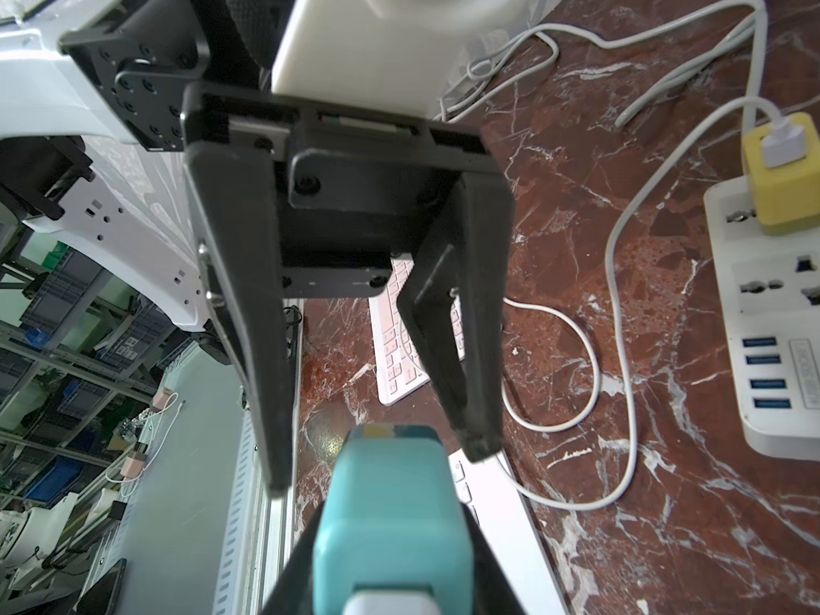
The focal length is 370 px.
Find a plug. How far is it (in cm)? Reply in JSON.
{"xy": [784, 154], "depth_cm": 18.1}
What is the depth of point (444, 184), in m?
0.12
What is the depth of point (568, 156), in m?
0.40
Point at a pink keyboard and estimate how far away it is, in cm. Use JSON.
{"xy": [399, 369], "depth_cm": 40.4}
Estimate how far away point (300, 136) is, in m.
0.11
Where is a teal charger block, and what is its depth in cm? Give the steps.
Position in the image: (392, 534)
Edge pixels: (318, 529), (466, 529)
Size in the image = 466 - 318 = 148 px
True size ≈ 2.5 cm
Distance from the camera = focal length × true size / size in the image = 370 × 2.5 / 148 = 6.2 cm
